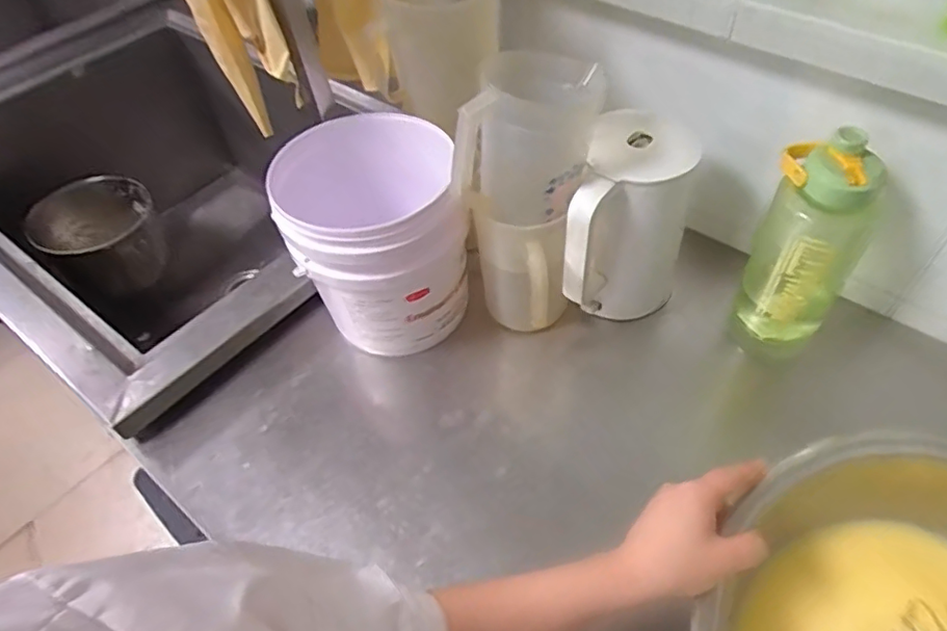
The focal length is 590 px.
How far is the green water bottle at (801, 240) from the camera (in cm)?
70.9
